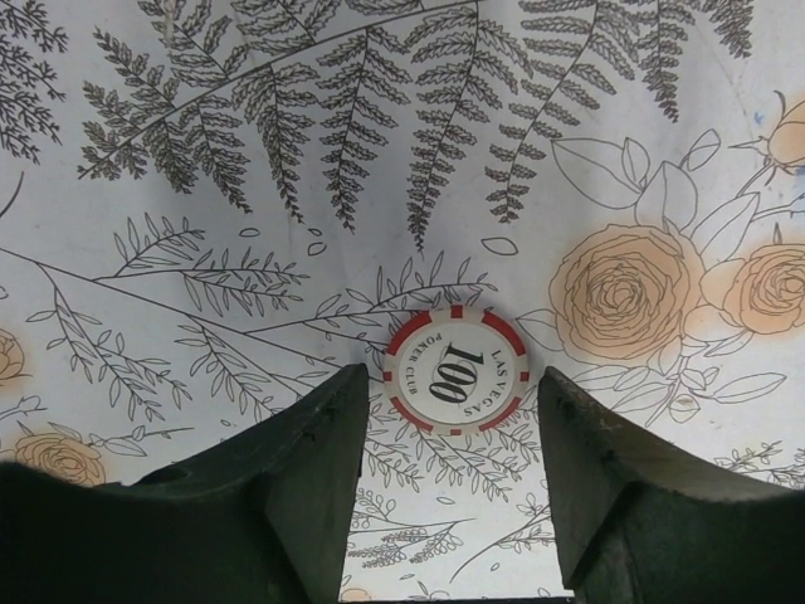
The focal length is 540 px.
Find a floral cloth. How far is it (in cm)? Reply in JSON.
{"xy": [234, 176], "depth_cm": 12.9}
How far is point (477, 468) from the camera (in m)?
0.166
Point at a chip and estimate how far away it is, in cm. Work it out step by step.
Position in the image: (457, 361)
Edge pixels: (384, 370), (528, 370)
Size in pixels = 528 - 384 = 144 px
Actual size ~ 4.0 cm
Distance from the camera = focal length * actual size / size in pixels = 540 * 4.0 / 144 = 15.0 cm
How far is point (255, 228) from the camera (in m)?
0.135
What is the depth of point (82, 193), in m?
0.131
